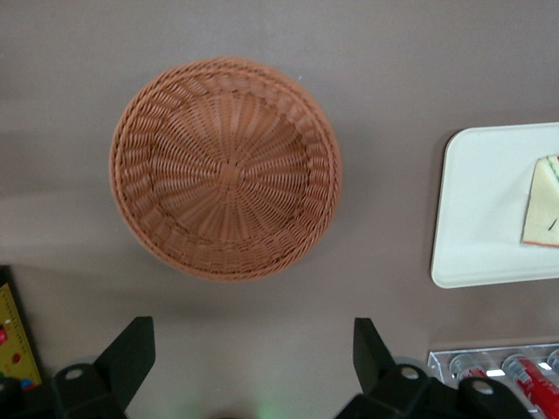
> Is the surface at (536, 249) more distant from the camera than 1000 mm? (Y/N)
N.
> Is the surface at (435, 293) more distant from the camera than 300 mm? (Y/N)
Y.
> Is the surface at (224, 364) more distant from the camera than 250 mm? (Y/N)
Y.
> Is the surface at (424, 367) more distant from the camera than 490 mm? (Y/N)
Y.
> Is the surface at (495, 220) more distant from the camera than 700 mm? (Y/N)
N.
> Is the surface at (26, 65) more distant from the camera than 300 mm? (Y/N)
Y.
